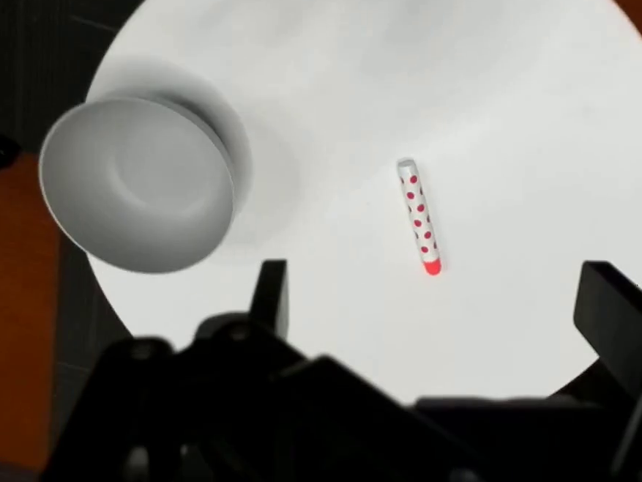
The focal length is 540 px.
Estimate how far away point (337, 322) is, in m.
0.62
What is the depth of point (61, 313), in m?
1.51
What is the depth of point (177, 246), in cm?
52.4
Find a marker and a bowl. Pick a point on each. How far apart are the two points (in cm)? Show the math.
Marker: pixel (418, 216), depth ≈ 53.3 cm
Bowl: pixel (140, 182), depth ≈ 53.8 cm
Offset in the image plane ≈ 28.0 cm
Depth offset = 53.8 - 53.3 = 0.5 cm
Straight-line distance = √(offset in the image plane² + depth offset²) = √(28.0² + 0.5²) = 28.0 cm
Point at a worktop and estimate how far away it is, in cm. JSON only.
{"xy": [531, 123], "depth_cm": 49.3}
